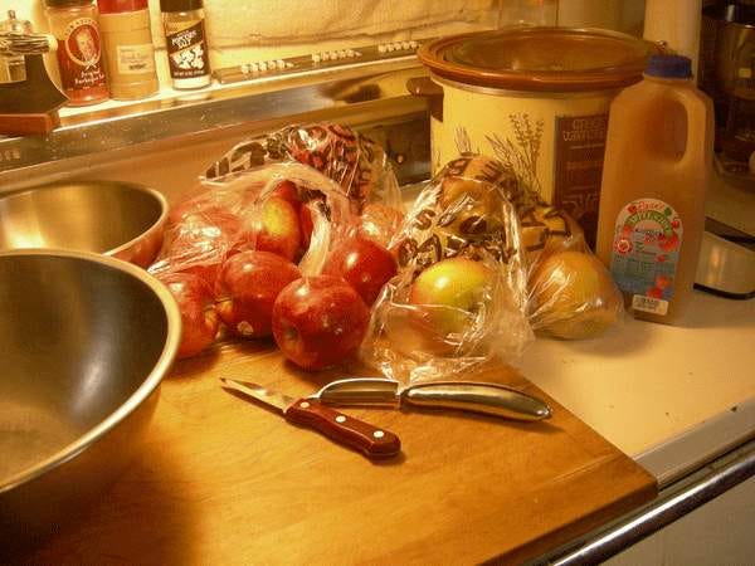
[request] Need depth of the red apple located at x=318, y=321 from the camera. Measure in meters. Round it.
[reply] About 1.03 m
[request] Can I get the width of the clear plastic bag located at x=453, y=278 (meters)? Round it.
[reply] About 0.12 m
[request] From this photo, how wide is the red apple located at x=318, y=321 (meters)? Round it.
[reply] About 0.08 m
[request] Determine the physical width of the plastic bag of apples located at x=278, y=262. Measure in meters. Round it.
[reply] About 0.22 m
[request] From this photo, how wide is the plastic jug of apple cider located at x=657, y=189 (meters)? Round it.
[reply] About 0.09 m
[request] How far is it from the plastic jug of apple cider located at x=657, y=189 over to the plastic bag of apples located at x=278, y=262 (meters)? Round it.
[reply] About 0.34 m
